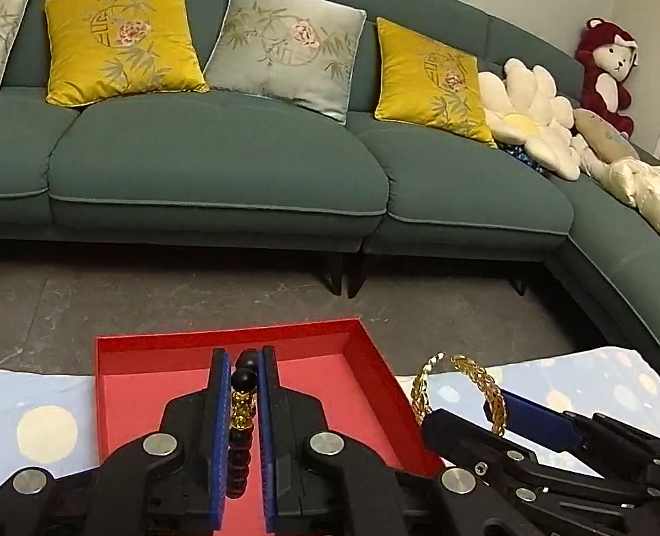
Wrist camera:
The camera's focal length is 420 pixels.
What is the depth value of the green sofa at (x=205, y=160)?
The camera is 76.3 cm from the green sofa at (x=205, y=160).

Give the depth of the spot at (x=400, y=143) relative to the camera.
105.0 cm, roughly.

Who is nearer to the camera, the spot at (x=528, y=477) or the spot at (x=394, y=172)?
I'd say the spot at (x=528, y=477).

